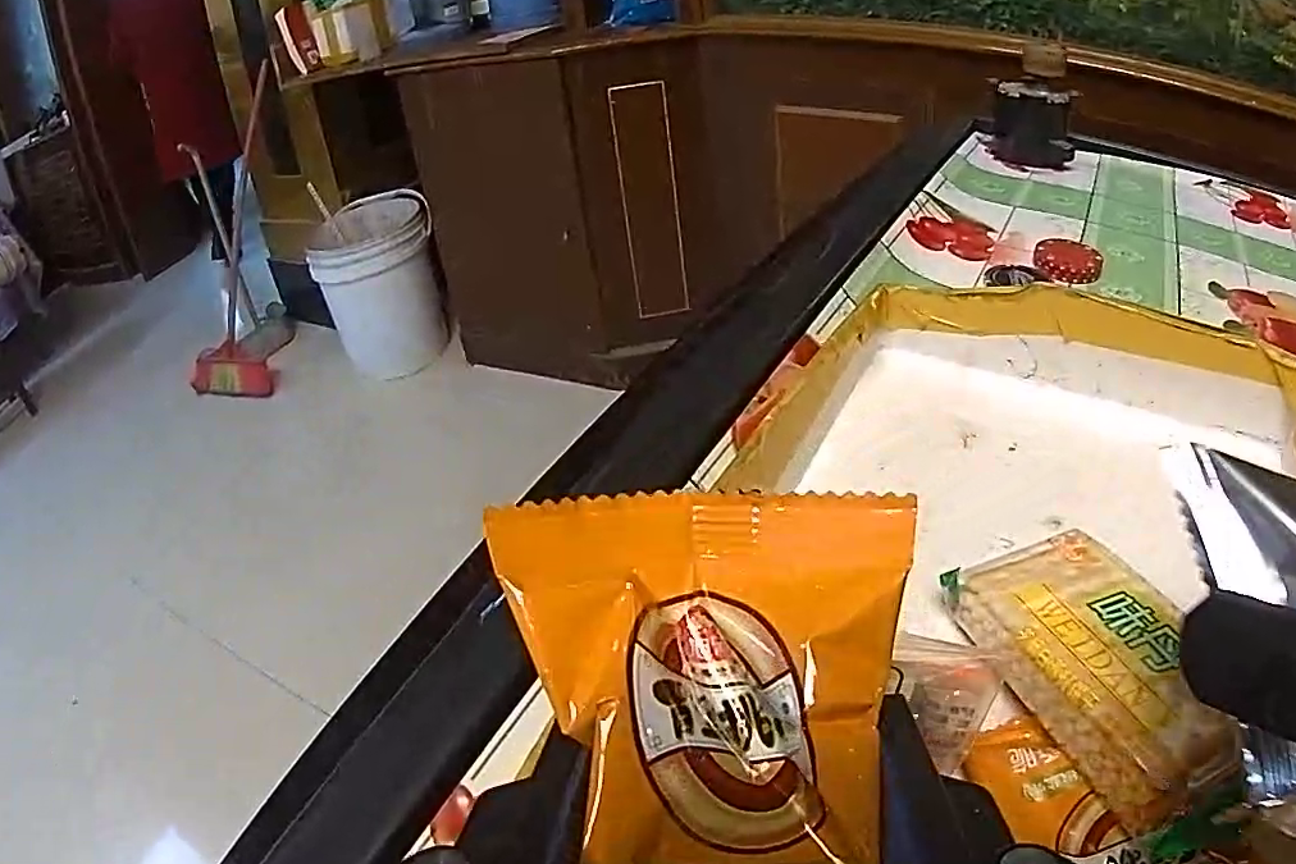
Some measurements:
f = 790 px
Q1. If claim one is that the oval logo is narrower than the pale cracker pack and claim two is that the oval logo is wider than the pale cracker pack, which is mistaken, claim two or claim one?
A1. Claim two

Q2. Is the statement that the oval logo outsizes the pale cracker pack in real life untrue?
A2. Yes

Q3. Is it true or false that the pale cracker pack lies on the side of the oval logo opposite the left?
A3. True

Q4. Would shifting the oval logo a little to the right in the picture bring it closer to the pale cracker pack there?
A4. Yes

